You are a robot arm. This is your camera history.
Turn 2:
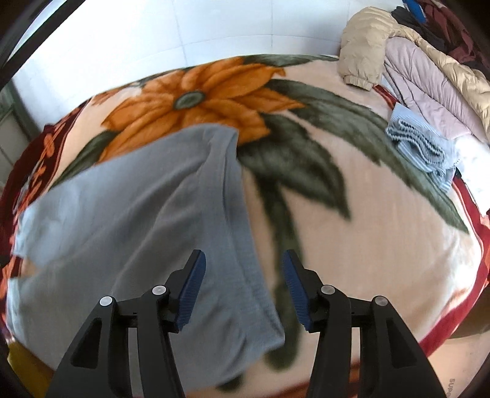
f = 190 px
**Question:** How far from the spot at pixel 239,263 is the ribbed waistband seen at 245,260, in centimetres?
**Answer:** 0.6 cm

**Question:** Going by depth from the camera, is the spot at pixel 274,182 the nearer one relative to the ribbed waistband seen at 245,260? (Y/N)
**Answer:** N

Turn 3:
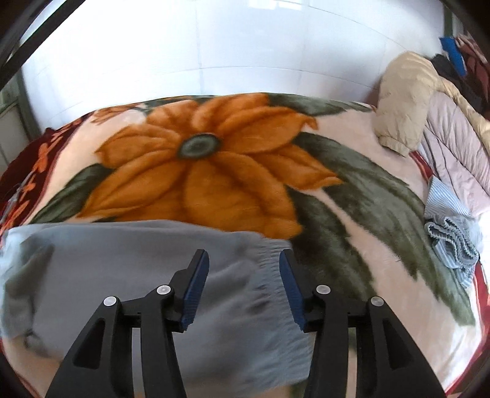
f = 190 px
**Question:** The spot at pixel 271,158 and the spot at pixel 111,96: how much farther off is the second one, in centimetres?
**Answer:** 15.5 cm

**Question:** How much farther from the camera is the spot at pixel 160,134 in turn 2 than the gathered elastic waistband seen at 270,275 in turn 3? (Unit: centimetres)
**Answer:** 18.1 cm

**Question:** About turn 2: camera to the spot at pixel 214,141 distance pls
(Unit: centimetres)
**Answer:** 22.2 cm

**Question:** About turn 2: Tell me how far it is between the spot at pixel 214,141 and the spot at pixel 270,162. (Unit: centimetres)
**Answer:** 7.3 cm

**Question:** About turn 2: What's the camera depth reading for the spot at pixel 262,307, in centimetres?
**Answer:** 14.2 cm

